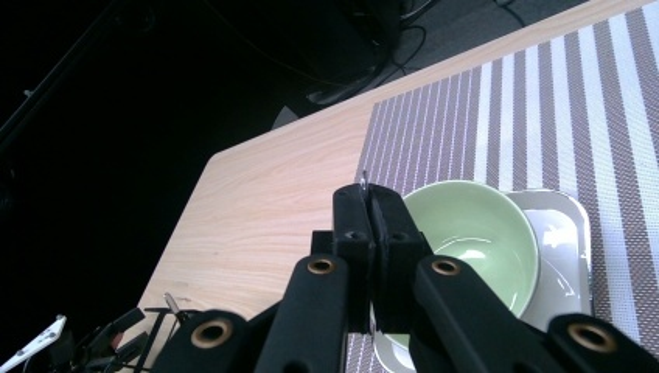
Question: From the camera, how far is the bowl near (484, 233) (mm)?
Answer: ~256 mm

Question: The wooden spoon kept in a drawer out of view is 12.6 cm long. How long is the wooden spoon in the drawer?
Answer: The wooden spoon is 12.6 cm long.

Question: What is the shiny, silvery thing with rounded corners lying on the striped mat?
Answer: It is a metal tray.

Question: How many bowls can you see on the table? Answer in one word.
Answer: One

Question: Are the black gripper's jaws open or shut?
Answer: Almost fully shut

